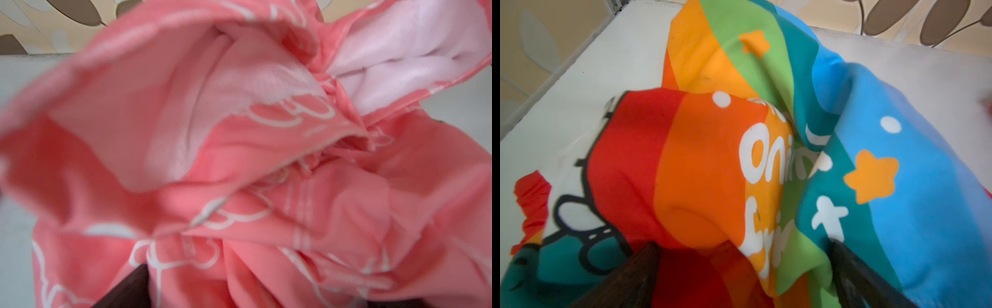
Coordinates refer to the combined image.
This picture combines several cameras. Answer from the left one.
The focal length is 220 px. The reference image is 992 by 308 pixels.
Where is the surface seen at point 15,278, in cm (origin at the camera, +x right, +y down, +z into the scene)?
(-21.0, 10.6, 21.6)

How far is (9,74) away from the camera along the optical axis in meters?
0.446

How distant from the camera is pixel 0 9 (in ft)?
1.362

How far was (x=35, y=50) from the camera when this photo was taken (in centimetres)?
46.7

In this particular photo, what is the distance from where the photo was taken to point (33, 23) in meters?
0.431

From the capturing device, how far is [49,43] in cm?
45.8

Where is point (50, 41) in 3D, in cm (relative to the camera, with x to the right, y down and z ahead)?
(-38.2, -20.7, 45.4)

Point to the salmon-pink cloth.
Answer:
[279, 197]

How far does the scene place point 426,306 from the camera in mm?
67

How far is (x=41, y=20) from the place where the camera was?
0.426m

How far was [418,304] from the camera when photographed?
6.8 centimetres
